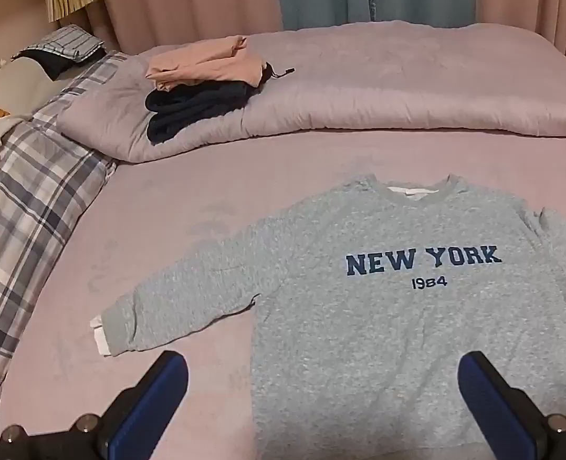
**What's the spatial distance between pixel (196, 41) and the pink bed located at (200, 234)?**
41.9 inches.

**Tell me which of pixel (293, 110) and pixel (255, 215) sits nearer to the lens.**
Pixel (255, 215).

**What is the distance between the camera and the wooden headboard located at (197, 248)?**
Wooden headboard not found.

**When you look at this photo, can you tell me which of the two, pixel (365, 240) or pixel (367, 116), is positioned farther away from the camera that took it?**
Pixel (367, 116).

